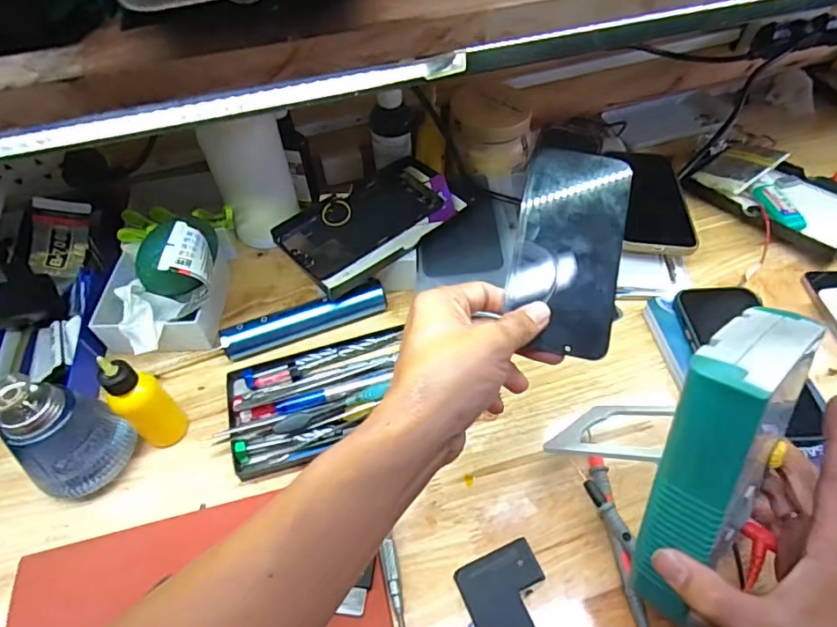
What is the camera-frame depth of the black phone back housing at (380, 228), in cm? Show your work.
Opposite edges: (300, 269), (442, 174)
Real span across the line of sight ~ 16.8 cm
Span in pixels = sqrt((442 - 300)**2 + (269 - 174)**2) = 171 px
Focal length ~ 510 px
Distance = focal length * real span / span in pixels = 510 * 16.8 / 171 = 50.1 cm
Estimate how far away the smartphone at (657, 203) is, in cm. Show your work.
Opposite edges: (643, 153), (662, 254)
Real span across the line of sight ~ 11.1 cm
Span in pixels = sqrt((662 - 643)**2 + (254 - 153)**2) = 103 px
Distance = focal length * real span / span in pixels = 510 * 11.1 / 103 = 55.0 cm
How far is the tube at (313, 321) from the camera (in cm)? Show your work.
Opposite edges: (222, 348), (385, 294)
Real span across the line of sight ~ 15.9 cm
Span in pixels = sqrt((385 - 222)**2 + (348 - 294)**2) = 172 px
Distance = focal length * real span / span in pixels = 510 * 15.9 / 172 = 47.1 cm
